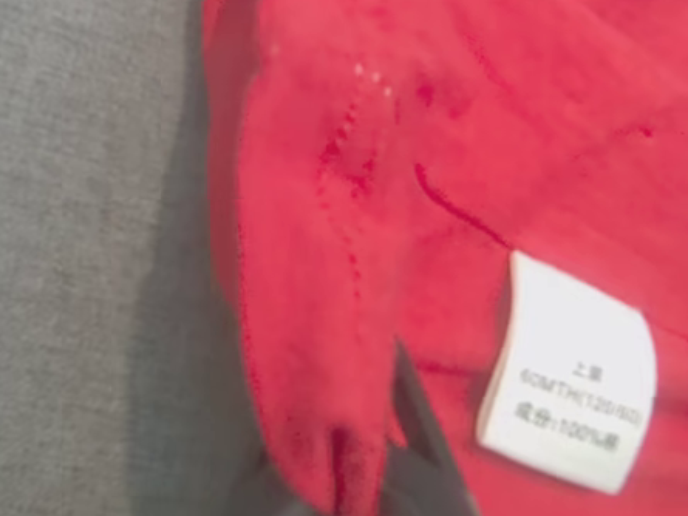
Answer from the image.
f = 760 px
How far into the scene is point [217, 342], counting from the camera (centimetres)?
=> About 12.6 centimetres.
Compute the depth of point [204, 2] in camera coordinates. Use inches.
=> Point [204, 2] sits about 5.4 inches away.
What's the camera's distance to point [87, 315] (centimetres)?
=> That's 11.9 centimetres.
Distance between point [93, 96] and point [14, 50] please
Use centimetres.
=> It comes to 1.4 centimetres.
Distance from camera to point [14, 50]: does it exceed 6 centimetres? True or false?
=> true
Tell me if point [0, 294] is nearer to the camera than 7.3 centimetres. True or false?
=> false
